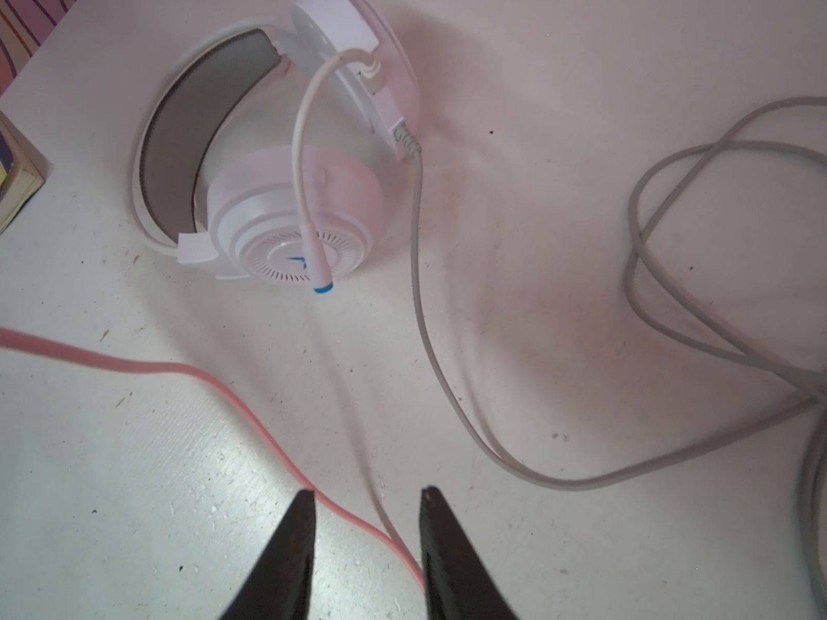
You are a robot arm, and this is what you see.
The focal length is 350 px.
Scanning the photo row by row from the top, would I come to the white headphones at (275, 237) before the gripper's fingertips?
Yes.
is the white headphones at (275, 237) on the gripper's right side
no
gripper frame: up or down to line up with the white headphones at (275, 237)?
It's up.
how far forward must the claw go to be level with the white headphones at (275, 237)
Around 10.8 cm forward.
